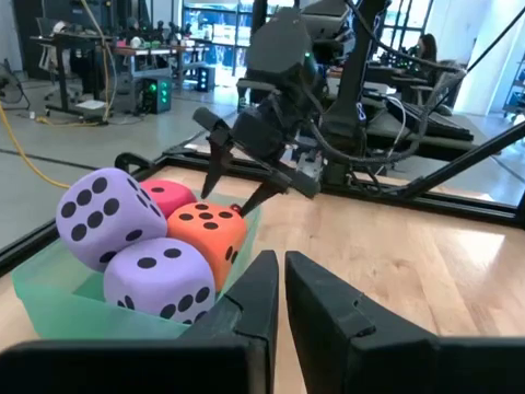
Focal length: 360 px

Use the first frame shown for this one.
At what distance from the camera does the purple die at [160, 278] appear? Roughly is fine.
0.3 m
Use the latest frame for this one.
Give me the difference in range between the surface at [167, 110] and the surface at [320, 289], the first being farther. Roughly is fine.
4.5 m
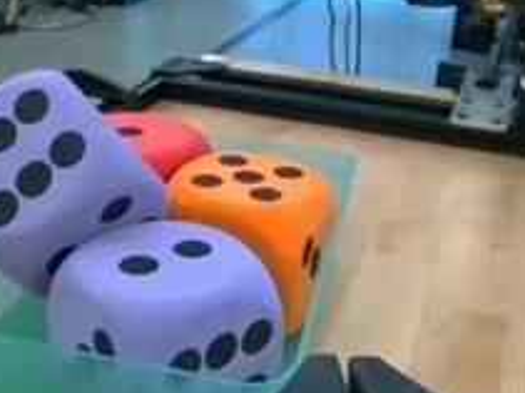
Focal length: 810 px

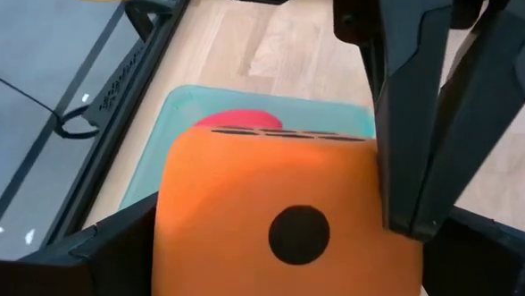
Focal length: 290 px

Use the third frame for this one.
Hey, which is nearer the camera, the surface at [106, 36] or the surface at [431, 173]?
The surface at [431, 173]
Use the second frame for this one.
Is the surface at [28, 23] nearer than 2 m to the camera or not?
Nope
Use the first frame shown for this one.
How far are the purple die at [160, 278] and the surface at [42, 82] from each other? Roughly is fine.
5.8 m
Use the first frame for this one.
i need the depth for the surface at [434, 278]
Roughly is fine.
0.5 m
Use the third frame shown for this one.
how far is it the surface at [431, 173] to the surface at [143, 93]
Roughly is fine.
0.4 m
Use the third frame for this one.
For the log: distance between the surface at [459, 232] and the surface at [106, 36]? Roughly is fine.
2.0 m
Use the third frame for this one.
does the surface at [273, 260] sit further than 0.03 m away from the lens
Yep
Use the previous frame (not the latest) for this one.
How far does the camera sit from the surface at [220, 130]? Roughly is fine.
0.7 m
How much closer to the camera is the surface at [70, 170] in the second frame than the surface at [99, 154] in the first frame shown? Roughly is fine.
2.7 m
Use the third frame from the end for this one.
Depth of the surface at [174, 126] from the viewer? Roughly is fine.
4.2 m
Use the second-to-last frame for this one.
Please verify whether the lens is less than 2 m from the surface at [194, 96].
Yep
